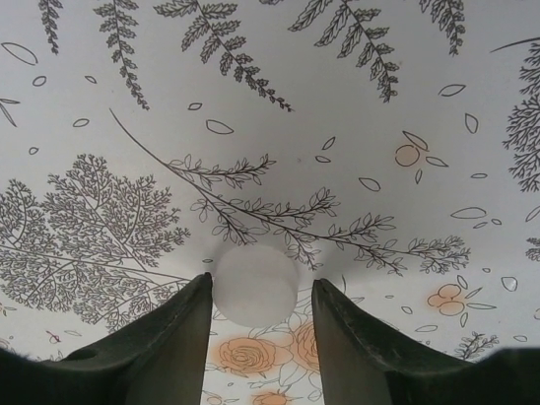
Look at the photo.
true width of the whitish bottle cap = 30mm
